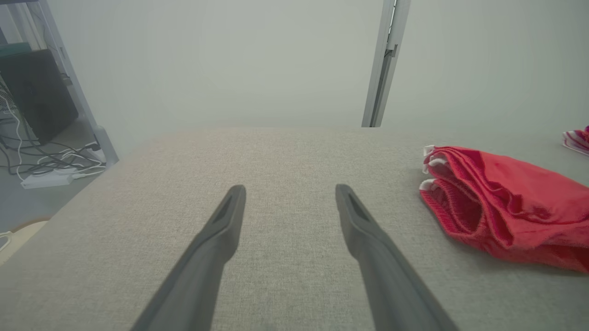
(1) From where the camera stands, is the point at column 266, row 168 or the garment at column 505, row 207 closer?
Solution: The garment at column 505, row 207
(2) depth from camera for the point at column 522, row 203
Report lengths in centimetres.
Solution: 17 centimetres
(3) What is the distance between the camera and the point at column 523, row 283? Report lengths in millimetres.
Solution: 182 millimetres
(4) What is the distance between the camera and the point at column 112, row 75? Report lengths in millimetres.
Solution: 667 millimetres
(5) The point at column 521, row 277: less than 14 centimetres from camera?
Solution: No
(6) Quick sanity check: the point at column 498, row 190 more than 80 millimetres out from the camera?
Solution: Yes
